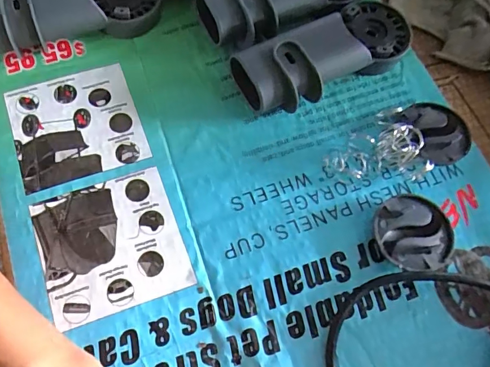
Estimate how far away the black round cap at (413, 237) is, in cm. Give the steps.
Edge pixels: (373, 232), (453, 232)
Real span ≈ 6.1 cm
Span in the image = 453 − 373 = 80 px
Focal length ≈ 420 px
Depth = focal length × real span / span in the image = 420 × 6.1 / 80 = 32.0 cm
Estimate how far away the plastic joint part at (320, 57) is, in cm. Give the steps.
Edge pixels: (240, 92), (404, 18)
Real span ≈ 15.4 cm
Span in the image = √((404 − 240)² + (92 − 18)²) = 180 px
Depth = focal length × real span / span in the image = 420 × 15.4 / 180 = 35.9 cm
